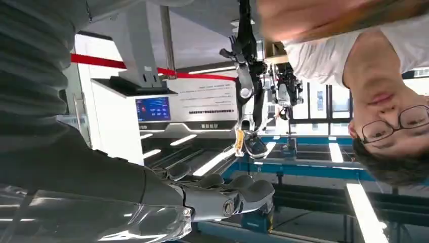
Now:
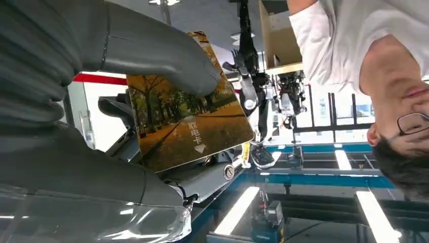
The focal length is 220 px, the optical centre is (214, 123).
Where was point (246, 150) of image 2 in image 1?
[239, 139]
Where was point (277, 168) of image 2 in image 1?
[271, 158]
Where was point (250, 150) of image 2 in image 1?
[244, 139]
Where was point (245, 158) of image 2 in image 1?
[239, 147]
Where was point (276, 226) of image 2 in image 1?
[266, 214]
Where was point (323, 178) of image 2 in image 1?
[315, 169]
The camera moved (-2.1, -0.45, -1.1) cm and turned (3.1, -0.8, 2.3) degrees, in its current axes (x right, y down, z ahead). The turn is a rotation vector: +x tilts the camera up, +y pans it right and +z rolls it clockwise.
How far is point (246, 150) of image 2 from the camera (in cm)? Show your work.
In image 1: (239, 139)
Lens distortion: small
Corrected for the turn = (239, 139) rotated by (-3.1, 0.8, -2.3) degrees = (243, 150)
Parallax in x = 243 - 246 = -3 px, too small to triangulate
Depth ≈ 214.7 cm
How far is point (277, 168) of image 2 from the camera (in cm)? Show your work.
In image 1: (271, 158)
Lens distortion: small
Corrected for the turn = (271, 158) rotated by (-3.1, 0.8, -2.3) degrees = (276, 168)
Parallax in x = 276 - 277 = -1 px, too small to triangulate
Depth ≈ 451.8 cm
